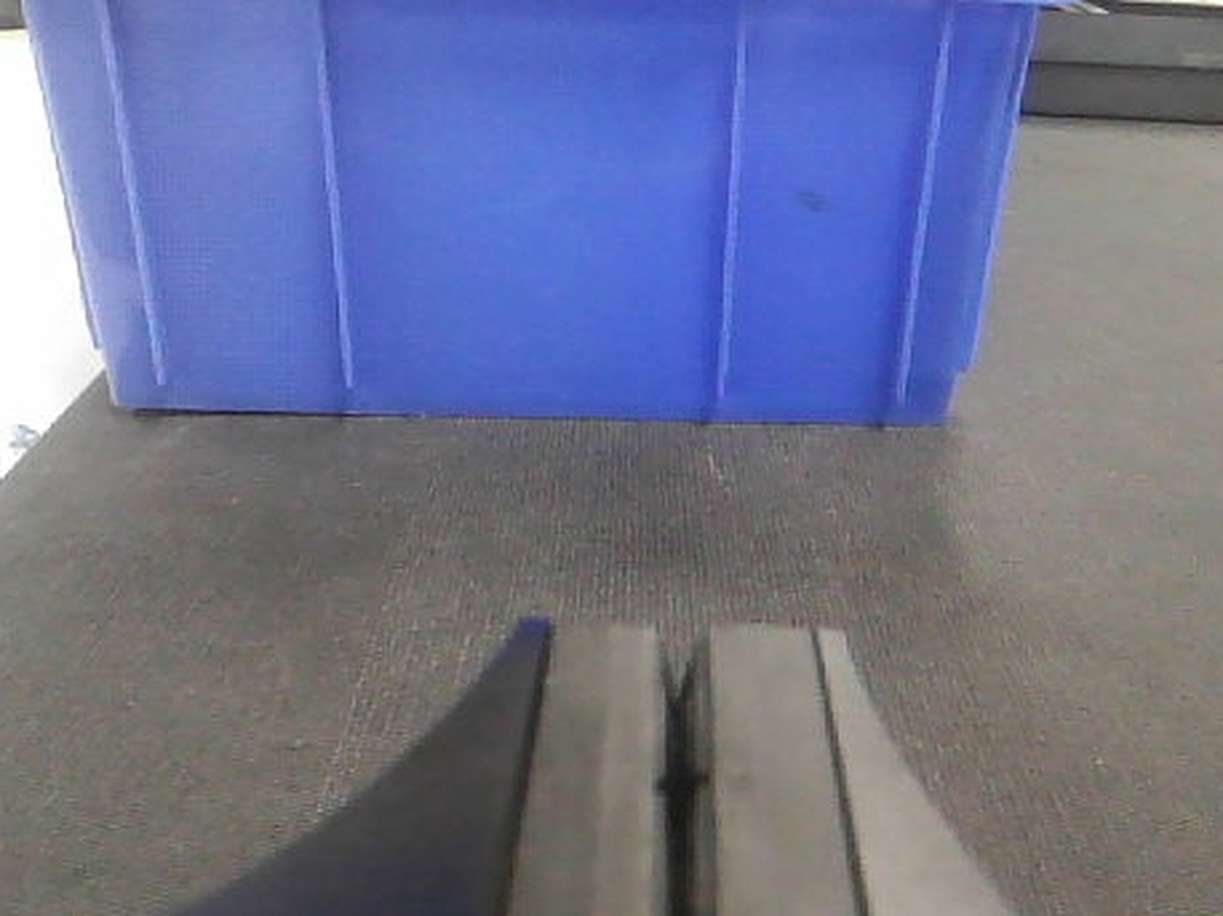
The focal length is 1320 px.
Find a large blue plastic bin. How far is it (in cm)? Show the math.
Pixel: (423, 137)
Endpoints: (56, 129), (1009, 148)
Size in the image = sqrt((1009 - 56)**2 + (148 - 129)**2) = 953 px
Real size ~ 31.4 cm
Distance = focal length * real size / size in the image = 1320 * 31.4 / 953 = 43.5 cm
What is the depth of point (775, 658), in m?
0.107
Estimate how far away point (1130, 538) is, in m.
0.430
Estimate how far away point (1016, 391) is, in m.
0.537
